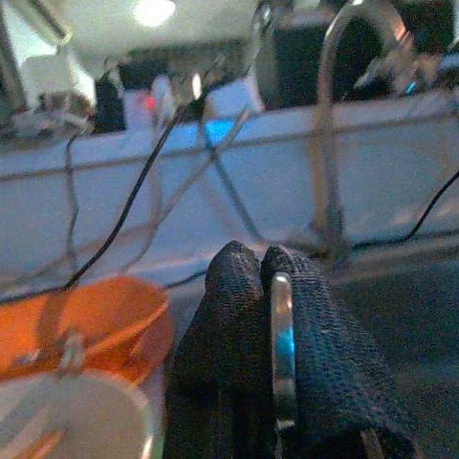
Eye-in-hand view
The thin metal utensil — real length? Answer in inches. 1.1 inches.
